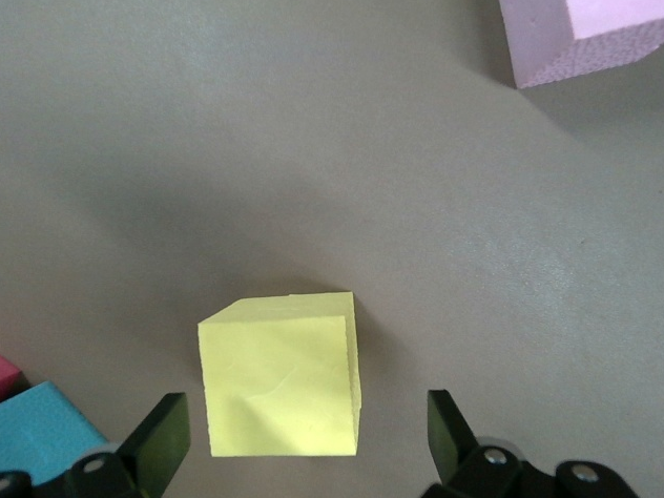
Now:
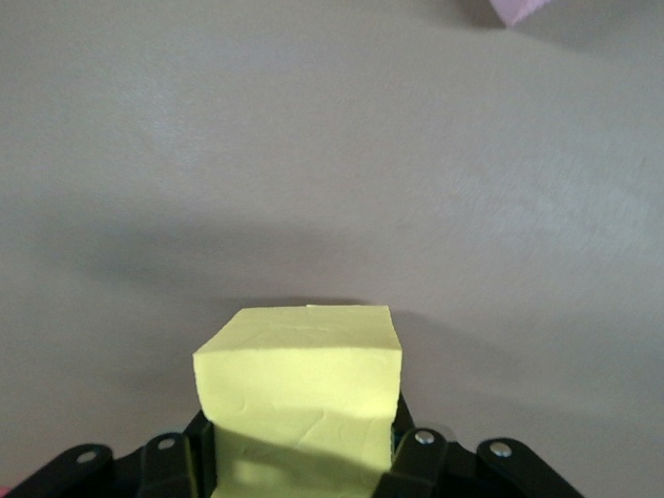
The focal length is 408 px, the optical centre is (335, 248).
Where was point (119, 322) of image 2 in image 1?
[98, 212]
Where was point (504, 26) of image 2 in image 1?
[515, 87]
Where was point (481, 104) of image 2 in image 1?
[472, 144]
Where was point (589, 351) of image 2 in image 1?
[481, 380]
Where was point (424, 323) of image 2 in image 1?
[357, 308]
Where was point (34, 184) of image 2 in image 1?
[66, 64]
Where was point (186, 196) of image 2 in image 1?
[196, 126]
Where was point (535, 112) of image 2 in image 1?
[513, 168]
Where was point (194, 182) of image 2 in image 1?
[208, 117]
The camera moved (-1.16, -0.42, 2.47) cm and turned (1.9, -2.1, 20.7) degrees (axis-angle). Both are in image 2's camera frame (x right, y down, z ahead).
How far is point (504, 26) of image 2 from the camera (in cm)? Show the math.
Match in image 1: (515, 87)
Lens distortion: small
With the camera's turn undone = (515, 87) rotated by (-1.9, 2.1, -20.7) degrees = (463, 45)
Parallax in x = 463 − 504 = -41 px
Pixels from centre = 463 − 335 = 128 px
Depth = (focal length × move right − pixels from centre × move ahead) / parallax = (408 × (-1.16) − 128 × 2.47) / (-41) = (-473.28 − 316.16) / (-41) = -789.44 / (-41) = 19.3 cm
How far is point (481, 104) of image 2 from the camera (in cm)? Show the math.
Match in image 1: (472, 144)
Lens distortion: small
With the camera's turn undone = (472, 144) rotated by (-1.9, 2.1, -20.7) degrees = (444, 113)
Parallax in x = 444 − 481 = -37 px
Pixels from centre = 444 − 335 = 109 px
Depth = (focal length × move right − pixels from centre × move ahead) / parallax = (408 × (-1.16) − 109 × 2.47) / (-37) = (-473.28 − 269.23) / (-37) = -742.51 / (-37) = 20.1 cm
